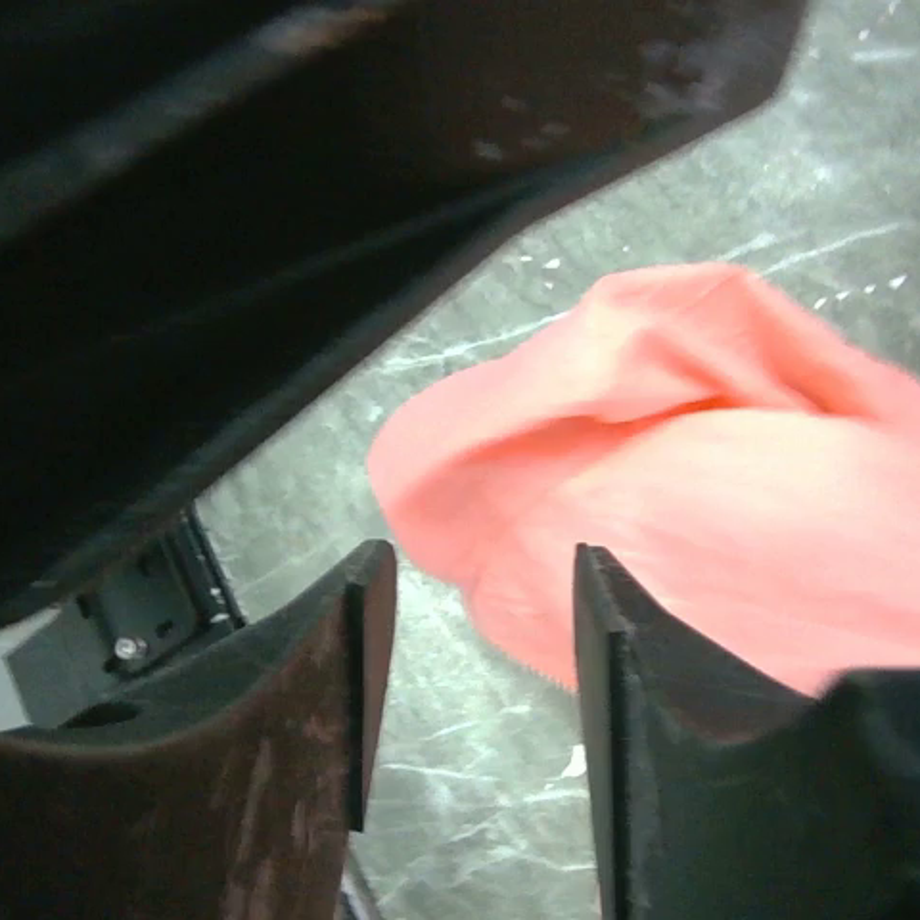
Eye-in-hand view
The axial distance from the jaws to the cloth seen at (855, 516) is 5.2 cm.
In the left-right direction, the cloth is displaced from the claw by 9.8 cm to the right.
